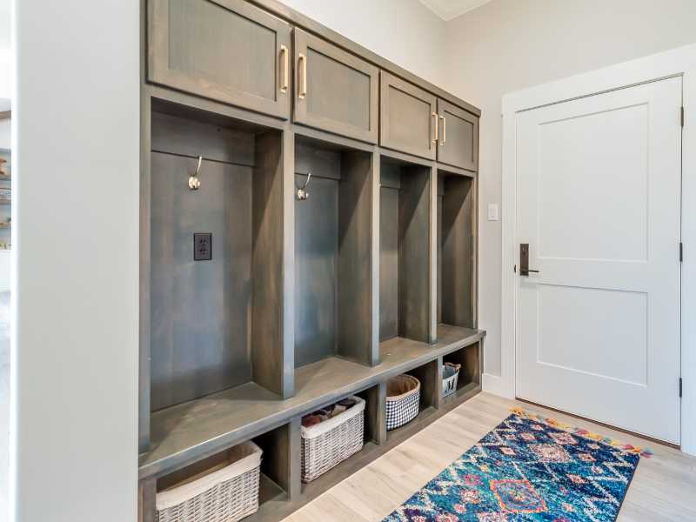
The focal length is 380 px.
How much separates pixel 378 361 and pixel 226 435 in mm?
950

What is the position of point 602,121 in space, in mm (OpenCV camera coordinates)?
(1580, -867, 2330)

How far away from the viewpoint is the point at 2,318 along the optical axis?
201cm

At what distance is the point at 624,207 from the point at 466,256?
1.03 metres

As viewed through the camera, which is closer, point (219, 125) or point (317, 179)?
point (219, 125)

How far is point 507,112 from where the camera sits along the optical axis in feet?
8.91

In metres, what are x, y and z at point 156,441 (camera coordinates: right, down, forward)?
(-0.66, 0.62, 1.29)

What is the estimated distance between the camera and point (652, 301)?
7.16 ft

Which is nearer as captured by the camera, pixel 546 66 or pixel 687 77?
pixel 687 77

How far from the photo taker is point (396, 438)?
2.09m

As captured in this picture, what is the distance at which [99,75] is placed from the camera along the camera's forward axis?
40.6 inches

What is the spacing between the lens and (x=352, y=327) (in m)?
2.14

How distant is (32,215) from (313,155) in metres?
1.34

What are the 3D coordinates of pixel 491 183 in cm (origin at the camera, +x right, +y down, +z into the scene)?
(108, -59, 284)

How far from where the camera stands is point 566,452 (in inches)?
80.1

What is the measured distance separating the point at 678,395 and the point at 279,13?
9.32ft

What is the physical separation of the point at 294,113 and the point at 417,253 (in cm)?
130

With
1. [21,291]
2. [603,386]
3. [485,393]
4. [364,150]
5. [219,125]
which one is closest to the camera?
[21,291]

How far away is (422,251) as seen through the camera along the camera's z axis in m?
2.49

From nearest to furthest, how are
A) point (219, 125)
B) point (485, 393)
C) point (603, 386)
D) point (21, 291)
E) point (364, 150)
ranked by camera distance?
point (21, 291), point (219, 125), point (364, 150), point (603, 386), point (485, 393)

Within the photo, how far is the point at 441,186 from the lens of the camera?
9.86 ft

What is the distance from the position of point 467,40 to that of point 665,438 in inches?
119
